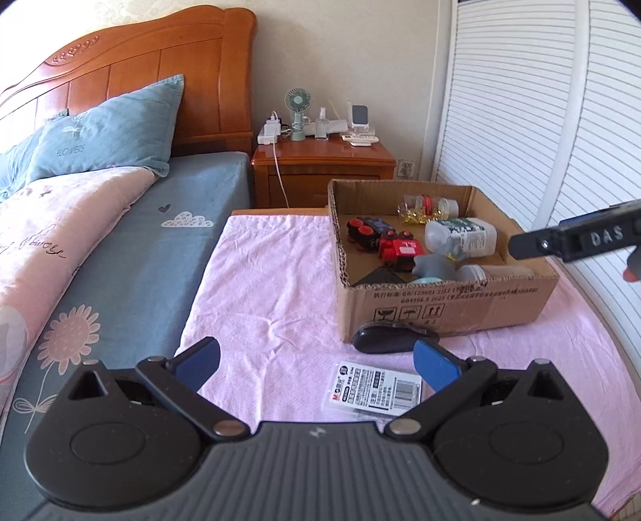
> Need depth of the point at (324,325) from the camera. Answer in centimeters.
31.0 centimeters
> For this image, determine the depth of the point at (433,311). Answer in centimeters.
26.5 centimeters
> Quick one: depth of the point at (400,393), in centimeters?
24.1 centimeters
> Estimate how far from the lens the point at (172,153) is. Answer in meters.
1.004 meters
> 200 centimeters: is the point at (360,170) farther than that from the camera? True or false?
false
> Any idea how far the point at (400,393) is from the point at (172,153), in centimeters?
114.2 centimeters
